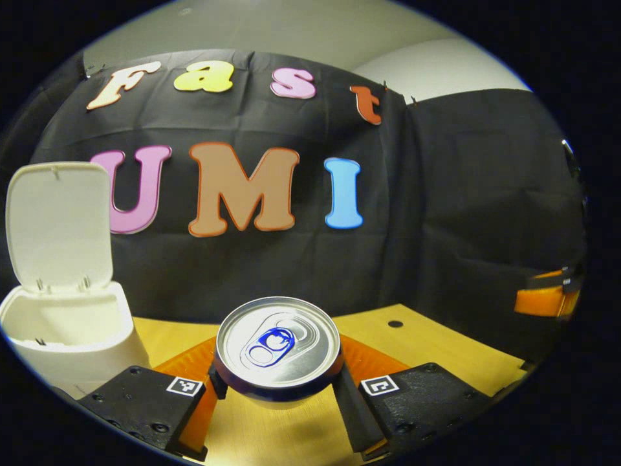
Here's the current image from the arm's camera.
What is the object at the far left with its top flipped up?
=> It's a small white bin with an open lid.
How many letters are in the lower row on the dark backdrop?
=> Three letters.
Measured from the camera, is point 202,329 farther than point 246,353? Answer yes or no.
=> Yes
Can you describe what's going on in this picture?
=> A gripper with black and orange fingers is holding a metal drink can above a light wooden surface. A white bin with its lid open stands on the left, and colorful letters spelling "Fast UMI" hang on a black cloth behind.
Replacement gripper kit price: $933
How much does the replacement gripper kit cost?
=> $933
